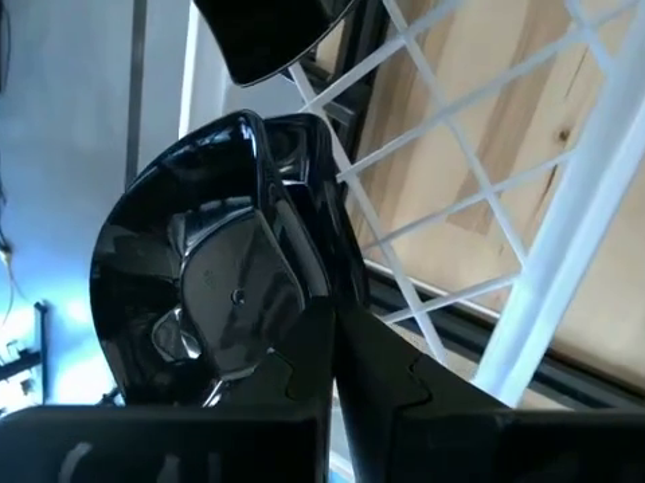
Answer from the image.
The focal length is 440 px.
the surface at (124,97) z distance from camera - 170.7 cm
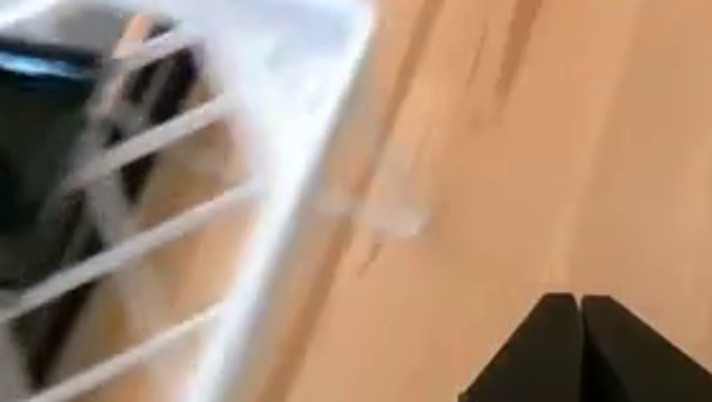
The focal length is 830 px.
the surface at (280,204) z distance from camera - 19.3 cm
